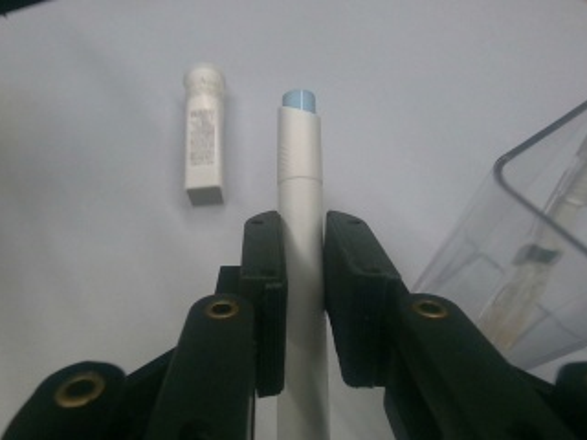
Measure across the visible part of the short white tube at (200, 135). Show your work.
Actual size ≈ 2.0 cm
Edge pixels: (186, 135), (223, 136)
Size in pixels = √((223 - 186)² + (136 - 135)²) = 37 px
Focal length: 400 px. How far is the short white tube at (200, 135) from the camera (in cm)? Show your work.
Distance from the camera = focal length × actual size / size in pixels = 400 × 2.0 / 37 = 21.6 cm
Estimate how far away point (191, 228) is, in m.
0.21
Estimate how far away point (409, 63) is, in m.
0.28
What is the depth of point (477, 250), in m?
0.12
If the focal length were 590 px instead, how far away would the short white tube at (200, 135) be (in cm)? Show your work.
Distance from the camera = focal length × actual size / size in pixels = 590 × 2.0 / 37 = 31.9 cm
